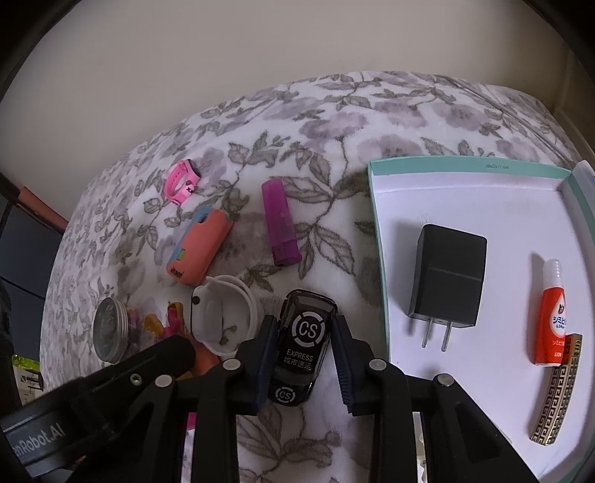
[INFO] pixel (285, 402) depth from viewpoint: 11 centimeters
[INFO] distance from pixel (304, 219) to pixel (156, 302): 16 centimeters
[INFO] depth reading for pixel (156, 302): 19 centimeters
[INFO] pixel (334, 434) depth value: 11 centimeters
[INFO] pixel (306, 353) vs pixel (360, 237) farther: pixel (360, 237)
